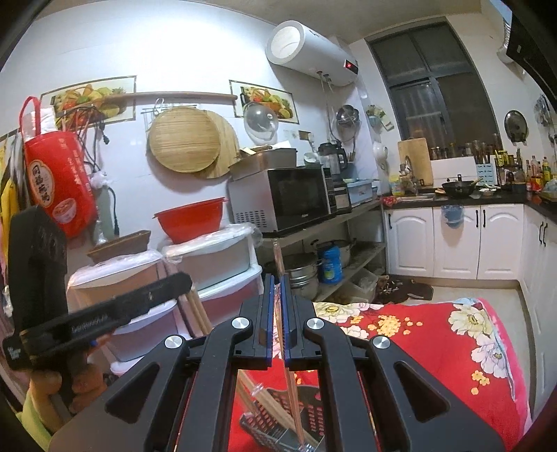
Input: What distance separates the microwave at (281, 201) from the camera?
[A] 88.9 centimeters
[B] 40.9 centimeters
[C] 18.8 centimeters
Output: [A] 88.9 centimeters
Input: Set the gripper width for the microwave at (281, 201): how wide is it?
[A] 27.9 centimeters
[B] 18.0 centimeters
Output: [A] 27.9 centimeters
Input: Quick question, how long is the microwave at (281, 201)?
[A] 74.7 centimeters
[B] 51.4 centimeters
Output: [B] 51.4 centimeters
